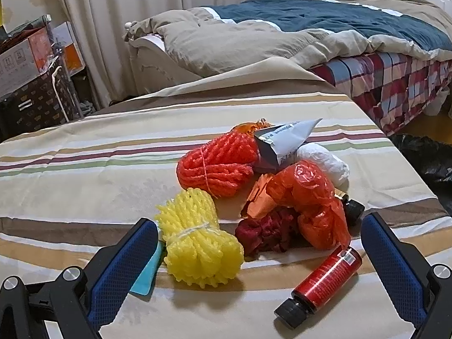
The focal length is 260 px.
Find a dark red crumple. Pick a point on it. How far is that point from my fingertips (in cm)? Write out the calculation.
Where the fingertips would meet: pixel (255, 214), depth ≈ 13.1 cm
Dark red crumple: pixel (269, 235), depth ≈ 19.1 cm
Forward = object depth - fingertip depth = 19.1 - 13.1 = 6.0 cm
Right of the fingertips ≈ 1.0 cm
Down from the fingertips ≈ 3.3 cm
Straight-line distance = √(forward² + right² + down²) = √(6.0² + 1.0² + 3.3²) = 6.9 cm
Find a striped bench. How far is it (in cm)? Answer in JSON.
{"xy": [59, 184], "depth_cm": 26.6}
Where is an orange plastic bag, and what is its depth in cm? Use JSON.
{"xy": [309, 200], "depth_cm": 17.8}
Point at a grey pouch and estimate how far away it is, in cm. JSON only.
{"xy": [283, 138], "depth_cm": 25.1}
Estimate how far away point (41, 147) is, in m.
0.338
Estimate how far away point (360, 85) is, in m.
0.673
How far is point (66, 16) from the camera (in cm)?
125.7
